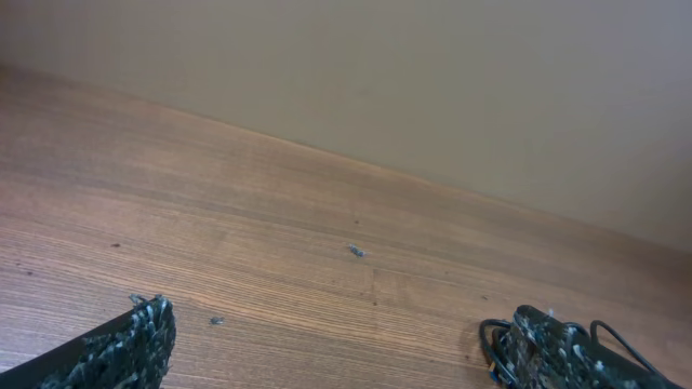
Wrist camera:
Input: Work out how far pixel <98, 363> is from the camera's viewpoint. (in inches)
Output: The camera is 2.6 inches from pixel <98, 363>.
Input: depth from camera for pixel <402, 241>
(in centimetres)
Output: The camera is 45.5 centimetres from pixel <402, 241>.
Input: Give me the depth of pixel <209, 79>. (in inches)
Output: It's 22.5 inches away.
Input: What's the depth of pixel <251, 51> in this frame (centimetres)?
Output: 55.1 centimetres.
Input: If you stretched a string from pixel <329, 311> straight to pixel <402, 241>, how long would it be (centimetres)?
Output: I get 16.7 centimetres.
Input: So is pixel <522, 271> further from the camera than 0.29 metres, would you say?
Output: yes
